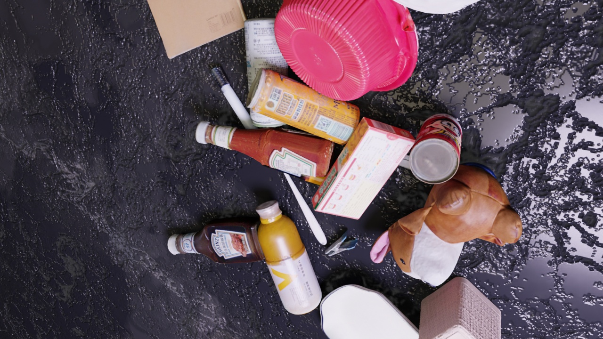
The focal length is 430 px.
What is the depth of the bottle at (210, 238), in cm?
76.2
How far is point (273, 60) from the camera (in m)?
0.582
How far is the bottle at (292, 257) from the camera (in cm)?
70.3
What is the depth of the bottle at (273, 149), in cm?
63.9
